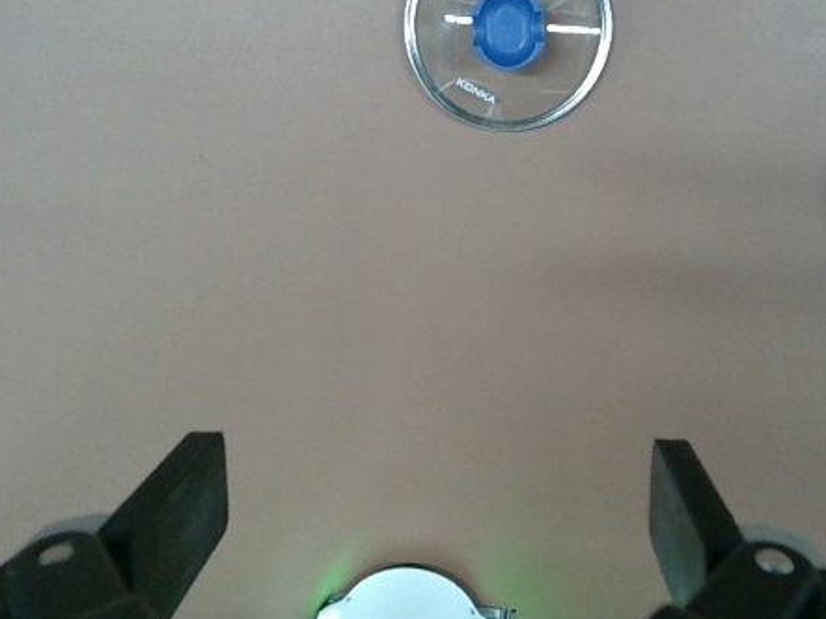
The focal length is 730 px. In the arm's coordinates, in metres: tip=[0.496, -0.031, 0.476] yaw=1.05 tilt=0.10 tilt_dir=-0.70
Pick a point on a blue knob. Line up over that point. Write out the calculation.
Blue knob: at (506, 17)
Where the gripper would land: (482, 177)
Offset right in the image ≈ 0.022 m
Offset up in the image ≈ 0.131 m
Image right, in the arm's axes = (cos(yaw), sin(yaw)) = (cos(1.05), sin(1.05)) = (0.498, 0.867)
Image up, in the arm's axes = (-sin(yaw), cos(yaw)) = (-0.867, 0.498)
Move = offset right × image right + offset up × image up = 0.022 × (0.498, 0.867) + 0.131 × (-0.867, 0.498) = (-0.103, 0.084) m
Goal = tip + move = (0.496, -0.031) + (-0.103, 0.084) = (0.393, 0.053) m
Length of the move = √((-0.103)² + 0.084²) = 0.133 m
Lined up already (within 0.02 m)? 0.133 ≥ 0.02, so no
